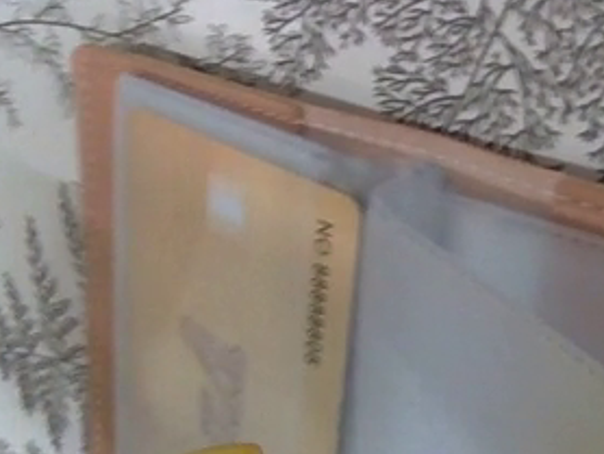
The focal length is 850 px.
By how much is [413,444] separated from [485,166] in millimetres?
41

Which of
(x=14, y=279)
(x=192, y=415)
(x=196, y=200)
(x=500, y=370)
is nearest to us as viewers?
(x=500, y=370)

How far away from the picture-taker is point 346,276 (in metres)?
0.13

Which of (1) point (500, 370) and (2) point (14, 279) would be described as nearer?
(1) point (500, 370)

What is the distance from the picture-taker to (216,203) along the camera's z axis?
153 millimetres

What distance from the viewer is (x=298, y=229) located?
13.9 cm

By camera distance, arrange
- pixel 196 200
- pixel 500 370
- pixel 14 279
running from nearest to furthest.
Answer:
1. pixel 500 370
2. pixel 196 200
3. pixel 14 279

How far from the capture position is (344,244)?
5.22 inches

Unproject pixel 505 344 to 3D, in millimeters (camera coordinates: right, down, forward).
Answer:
(25, 14, 102)

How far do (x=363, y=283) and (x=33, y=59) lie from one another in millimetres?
99

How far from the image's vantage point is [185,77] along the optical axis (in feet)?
0.51

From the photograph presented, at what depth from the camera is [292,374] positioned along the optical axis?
0.491ft

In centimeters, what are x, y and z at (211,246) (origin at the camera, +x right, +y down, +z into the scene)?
(-1.6, 0.3, 15.8)

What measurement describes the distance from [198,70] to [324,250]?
0.04 meters

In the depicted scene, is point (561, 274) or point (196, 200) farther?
point (196, 200)

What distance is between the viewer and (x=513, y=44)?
0.363 feet

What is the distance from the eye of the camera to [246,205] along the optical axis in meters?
0.15

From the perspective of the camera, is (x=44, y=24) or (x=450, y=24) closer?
(x=450, y=24)

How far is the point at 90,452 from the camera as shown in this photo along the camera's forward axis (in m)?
0.21

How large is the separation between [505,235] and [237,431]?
73 mm

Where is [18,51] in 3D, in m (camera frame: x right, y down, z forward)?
(-0.061, -0.039, 0.192)

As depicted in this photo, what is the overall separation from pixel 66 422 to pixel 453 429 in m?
0.13
